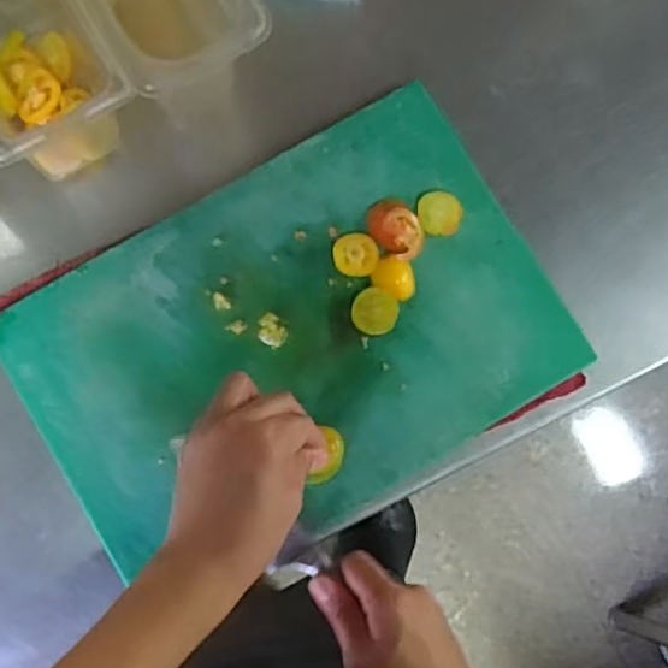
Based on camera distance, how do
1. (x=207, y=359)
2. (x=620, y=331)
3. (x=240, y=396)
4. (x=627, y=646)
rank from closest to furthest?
(x=240, y=396) < (x=207, y=359) < (x=620, y=331) < (x=627, y=646)

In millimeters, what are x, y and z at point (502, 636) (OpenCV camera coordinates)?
(350, 629, 1418)

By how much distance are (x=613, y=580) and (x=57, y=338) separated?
1.332 m

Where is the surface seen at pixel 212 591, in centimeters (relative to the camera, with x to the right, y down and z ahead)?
(-7.0, 14.8, 38.0)

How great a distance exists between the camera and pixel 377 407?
0.521 metres

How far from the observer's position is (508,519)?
1437mm

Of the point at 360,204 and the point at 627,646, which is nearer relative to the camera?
the point at 360,204

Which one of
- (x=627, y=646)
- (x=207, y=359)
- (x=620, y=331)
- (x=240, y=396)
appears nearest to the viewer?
(x=240, y=396)

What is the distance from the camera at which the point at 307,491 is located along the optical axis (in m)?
0.502

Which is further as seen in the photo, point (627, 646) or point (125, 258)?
point (627, 646)

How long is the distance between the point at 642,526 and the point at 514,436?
1107 mm

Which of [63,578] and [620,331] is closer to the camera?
[63,578]

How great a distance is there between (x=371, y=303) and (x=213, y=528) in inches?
8.61

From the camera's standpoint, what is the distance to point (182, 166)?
60.4 cm

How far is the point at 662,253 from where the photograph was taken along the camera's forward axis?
0.594 meters

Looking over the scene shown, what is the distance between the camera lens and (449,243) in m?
0.546

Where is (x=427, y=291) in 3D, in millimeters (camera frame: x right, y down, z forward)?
(70, -31, 539)

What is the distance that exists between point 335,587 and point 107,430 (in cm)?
20.2

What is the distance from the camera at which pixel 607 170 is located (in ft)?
1.932

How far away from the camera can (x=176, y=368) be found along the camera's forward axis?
0.508 m

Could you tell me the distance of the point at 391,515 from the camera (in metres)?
1.371

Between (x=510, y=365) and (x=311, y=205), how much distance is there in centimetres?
19.5

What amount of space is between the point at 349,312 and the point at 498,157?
0.612 ft
